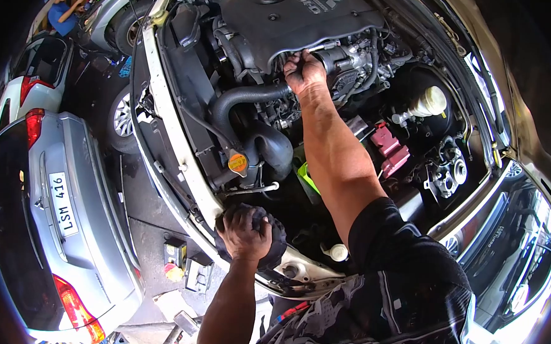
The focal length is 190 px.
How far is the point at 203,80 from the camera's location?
0.47 metres

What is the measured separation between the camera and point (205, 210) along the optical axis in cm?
46.2

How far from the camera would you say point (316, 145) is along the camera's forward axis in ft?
1.06

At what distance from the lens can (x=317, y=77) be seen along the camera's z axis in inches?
14.51

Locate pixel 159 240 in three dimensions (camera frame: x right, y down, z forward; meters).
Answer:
(-1.169, 0.670, 1.591)

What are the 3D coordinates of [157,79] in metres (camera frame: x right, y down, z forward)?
(-0.383, -0.304, 0.488)

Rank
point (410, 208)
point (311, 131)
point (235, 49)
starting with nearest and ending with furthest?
point (311, 131), point (410, 208), point (235, 49)

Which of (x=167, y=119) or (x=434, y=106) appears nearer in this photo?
(x=434, y=106)

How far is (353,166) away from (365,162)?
22mm

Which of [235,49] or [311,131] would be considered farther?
[235,49]

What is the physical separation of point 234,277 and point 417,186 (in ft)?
1.67

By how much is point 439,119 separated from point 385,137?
289 mm

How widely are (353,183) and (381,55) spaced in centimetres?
43.0

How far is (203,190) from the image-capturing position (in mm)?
460

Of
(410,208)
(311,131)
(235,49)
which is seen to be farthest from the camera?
(235,49)

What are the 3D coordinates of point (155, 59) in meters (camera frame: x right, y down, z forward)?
(-0.423, -0.398, 0.492)

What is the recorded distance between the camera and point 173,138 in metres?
0.47

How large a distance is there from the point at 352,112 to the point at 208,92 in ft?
2.38

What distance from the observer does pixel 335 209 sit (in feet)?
0.93

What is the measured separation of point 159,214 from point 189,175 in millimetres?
1527

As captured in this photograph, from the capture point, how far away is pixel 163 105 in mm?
483

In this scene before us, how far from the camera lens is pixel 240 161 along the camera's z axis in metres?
0.40

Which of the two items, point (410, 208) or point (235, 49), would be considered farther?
point (235, 49)
